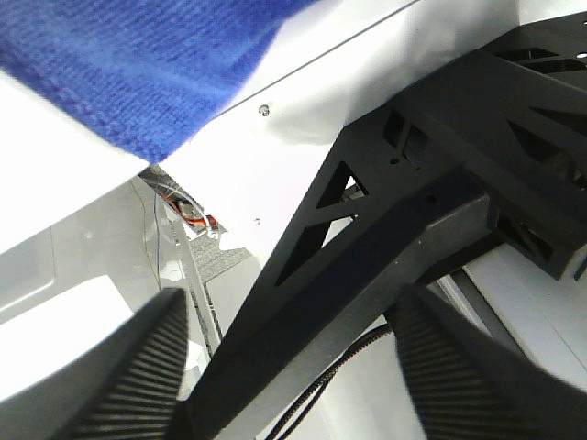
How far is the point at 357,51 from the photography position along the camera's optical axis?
34.8 centimetres

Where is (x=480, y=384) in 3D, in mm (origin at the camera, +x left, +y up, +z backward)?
(-31, -31, -76)

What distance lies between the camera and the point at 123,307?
71.3cm

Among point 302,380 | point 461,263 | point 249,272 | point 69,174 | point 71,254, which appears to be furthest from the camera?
point 249,272

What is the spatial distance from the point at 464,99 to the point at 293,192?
20.0 centimetres

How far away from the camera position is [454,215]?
28.5 cm

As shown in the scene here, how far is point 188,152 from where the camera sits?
378 mm

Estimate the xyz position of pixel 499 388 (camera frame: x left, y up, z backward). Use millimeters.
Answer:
(-33, -30, -72)

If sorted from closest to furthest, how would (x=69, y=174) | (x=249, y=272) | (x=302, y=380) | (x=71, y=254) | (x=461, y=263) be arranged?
1. (x=69, y=174)
2. (x=302, y=380)
3. (x=461, y=263)
4. (x=71, y=254)
5. (x=249, y=272)

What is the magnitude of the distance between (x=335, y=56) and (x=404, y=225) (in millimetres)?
144

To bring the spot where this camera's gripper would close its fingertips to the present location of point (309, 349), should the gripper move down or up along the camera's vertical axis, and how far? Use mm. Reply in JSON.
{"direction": "down", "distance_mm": 54}

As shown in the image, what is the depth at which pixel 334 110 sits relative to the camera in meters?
0.39

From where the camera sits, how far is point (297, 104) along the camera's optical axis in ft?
1.22

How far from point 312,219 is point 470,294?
15.3cm

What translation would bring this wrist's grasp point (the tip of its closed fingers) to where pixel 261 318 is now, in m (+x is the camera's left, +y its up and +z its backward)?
(0.018, -0.039, -0.151)

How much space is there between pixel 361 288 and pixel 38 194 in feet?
0.64

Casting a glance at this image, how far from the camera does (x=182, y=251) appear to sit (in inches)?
47.98

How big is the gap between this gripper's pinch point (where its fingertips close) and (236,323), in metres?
0.17

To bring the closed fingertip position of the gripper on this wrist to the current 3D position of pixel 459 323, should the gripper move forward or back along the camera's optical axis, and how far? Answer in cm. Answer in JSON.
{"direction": "back", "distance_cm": 2.6}

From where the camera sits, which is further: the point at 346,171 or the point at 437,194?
the point at 346,171

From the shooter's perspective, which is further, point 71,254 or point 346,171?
point 71,254

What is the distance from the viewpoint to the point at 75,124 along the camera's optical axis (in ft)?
0.34

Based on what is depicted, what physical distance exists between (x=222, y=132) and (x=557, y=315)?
284mm

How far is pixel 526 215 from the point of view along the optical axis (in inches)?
9.79

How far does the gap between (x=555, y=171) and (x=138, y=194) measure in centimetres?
97.0

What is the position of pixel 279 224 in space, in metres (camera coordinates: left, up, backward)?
(0.014, -0.028, -0.519)
